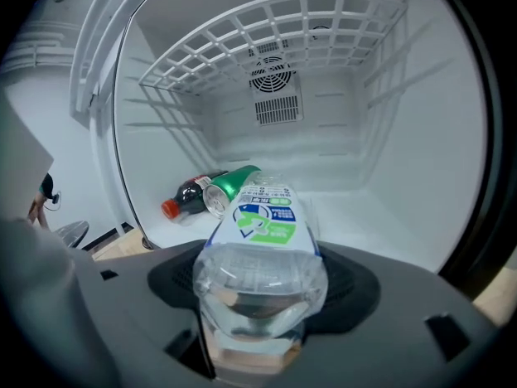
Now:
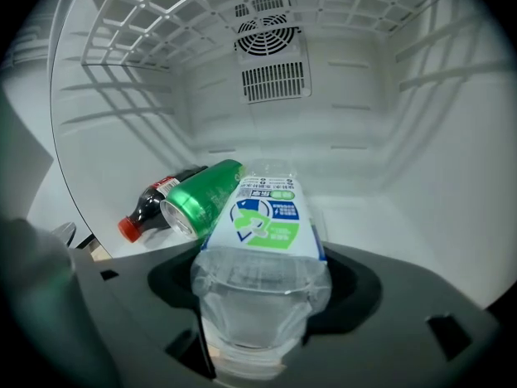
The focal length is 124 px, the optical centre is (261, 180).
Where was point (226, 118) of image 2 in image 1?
[244, 136]
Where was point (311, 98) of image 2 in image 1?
[304, 121]
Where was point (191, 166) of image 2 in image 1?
[216, 170]
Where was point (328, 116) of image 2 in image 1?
[316, 133]
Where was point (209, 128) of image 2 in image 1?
[230, 142]
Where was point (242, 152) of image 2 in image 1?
[255, 160]
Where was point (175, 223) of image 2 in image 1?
[211, 205]
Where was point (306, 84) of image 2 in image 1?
[300, 111]
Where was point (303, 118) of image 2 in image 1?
[298, 135]
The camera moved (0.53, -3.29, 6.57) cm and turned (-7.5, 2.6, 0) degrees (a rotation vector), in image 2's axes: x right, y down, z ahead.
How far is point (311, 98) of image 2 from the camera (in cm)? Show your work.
In image 1: (304, 121)
Lens distortion: too large to triangulate
Depth by eye ≈ 14.1 cm
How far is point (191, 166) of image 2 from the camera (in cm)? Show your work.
In image 1: (216, 170)
Lens distortion: too large to triangulate
Depth by eye ≈ 21.8 cm
